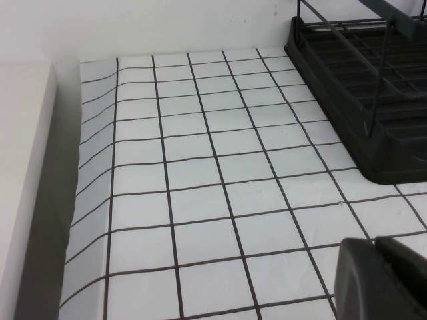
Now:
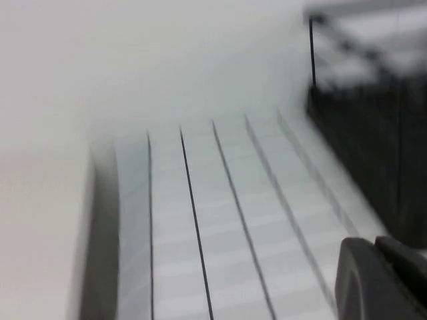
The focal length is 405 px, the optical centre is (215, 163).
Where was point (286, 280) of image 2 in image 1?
[252, 206]
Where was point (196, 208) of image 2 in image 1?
[165, 135]
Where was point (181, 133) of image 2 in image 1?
[153, 63]
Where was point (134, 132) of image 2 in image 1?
[103, 59]
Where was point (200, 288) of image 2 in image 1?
[164, 209]
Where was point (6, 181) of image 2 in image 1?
out of view
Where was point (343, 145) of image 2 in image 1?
[320, 85]
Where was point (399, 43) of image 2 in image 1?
out of view
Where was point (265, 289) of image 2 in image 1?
[231, 213]
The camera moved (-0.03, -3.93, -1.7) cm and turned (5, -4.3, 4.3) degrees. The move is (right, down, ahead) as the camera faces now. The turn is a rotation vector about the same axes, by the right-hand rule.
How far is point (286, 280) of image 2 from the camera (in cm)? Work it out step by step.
Same point in image 1: (252, 206)
Lens distortion: small
With the camera's turn undone = (252, 206) rotated by (-5, 4.3, -4.3) degrees = (288, 239)
Shift in y = 239 - 280 = -41 px
Pixels from centre = 239 - 163 = 76 px
Depth = (focal length * move down - pixels from centre * move ahead) / shift = (405 * (-3.93) - 76 * (-1.7)) / (-41) = (-1591.65 - (-129.2)) / (-41) = -1462.45 / (-41) = 35.7 cm
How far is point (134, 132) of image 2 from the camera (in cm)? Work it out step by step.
Same point in image 1: (103, 59)
Lens distortion: small
With the camera's turn undone = (103, 59) rotated by (-5, 4.3, -4.3) degrees = (131, 105)
Shift in y = 105 - 132 = -27 px
Pixels from centre = 105 - 163 = -58 px
Depth = (focal length * move down - pixels from centre * move ahead) / shift = (405 * (-3.93) - (-58) * (-1.7)) / (-27) = (-1591.65 - 98.6) / (-27) = -1690.25 / (-27) = 62.6 cm
